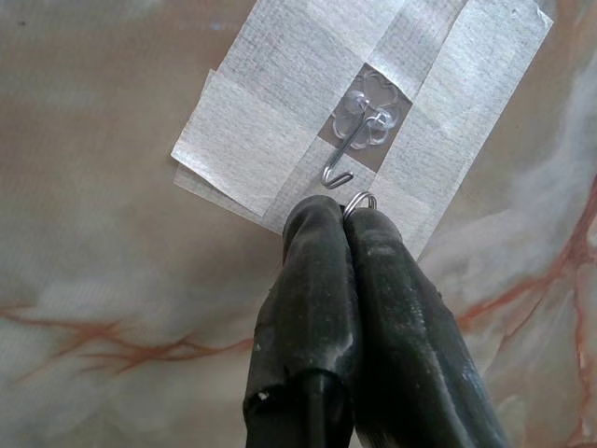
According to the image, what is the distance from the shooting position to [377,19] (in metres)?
0.11

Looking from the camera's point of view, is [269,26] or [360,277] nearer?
[360,277]

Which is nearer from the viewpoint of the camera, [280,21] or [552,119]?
[280,21]

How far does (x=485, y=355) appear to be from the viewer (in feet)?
0.61

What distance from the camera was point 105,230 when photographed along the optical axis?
0.366 ft

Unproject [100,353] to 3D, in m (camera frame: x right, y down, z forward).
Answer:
(-0.064, 0.045, 0.125)

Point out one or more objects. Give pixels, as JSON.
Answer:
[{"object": "thin key ring", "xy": [360, 200]}]

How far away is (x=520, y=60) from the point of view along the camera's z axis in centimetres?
13.1

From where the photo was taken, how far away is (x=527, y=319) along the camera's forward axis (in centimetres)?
18.6

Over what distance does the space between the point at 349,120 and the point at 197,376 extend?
0.10 meters

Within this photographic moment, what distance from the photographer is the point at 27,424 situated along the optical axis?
0.409 ft

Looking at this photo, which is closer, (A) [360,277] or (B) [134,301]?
(A) [360,277]

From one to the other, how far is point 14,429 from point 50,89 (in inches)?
4.33

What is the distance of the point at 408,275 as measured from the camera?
6.4cm

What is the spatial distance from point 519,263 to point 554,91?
7.4cm

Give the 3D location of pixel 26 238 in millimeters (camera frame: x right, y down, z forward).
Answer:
(-76, 6, 107)

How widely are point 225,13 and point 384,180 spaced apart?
0.07 metres

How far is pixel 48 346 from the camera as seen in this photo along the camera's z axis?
0.12 m
